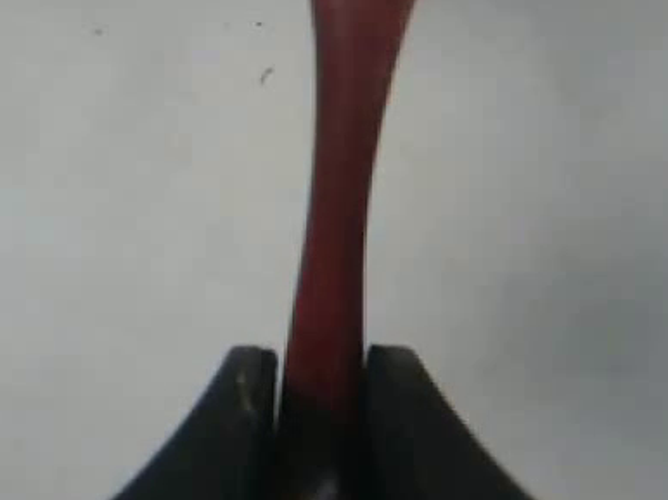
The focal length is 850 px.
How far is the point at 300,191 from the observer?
0.235m

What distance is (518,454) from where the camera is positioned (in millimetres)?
329

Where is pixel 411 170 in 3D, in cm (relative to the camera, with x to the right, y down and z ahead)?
(2.2, -2.3, 24.3)

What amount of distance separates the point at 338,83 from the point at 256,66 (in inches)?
4.67

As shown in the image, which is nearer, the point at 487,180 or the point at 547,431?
the point at 487,180

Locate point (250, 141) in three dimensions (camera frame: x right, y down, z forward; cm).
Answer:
(-2.2, -2.9, 22.1)

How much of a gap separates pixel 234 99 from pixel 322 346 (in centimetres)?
12.3

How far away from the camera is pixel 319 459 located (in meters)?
0.106

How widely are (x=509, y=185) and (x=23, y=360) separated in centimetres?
14.8

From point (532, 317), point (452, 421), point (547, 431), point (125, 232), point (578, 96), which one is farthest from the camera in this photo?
point (547, 431)

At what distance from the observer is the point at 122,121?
20.7 centimetres

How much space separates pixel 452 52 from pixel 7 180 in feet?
0.389

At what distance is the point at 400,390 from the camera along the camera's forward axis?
10.3 cm

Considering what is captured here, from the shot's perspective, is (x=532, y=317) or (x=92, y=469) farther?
(x=532, y=317)

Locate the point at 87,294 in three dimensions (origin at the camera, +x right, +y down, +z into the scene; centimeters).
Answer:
(-6.6, 1.2, 22.9)

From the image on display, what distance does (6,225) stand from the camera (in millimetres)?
211

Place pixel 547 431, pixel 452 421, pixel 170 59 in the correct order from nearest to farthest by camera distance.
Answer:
pixel 452 421 < pixel 170 59 < pixel 547 431

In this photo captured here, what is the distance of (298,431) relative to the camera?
106mm

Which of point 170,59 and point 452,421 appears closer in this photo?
point 452,421

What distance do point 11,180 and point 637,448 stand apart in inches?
10.52

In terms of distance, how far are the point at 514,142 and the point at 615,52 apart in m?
0.038

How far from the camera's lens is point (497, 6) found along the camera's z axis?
22.4cm

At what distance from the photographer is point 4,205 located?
0.208 m
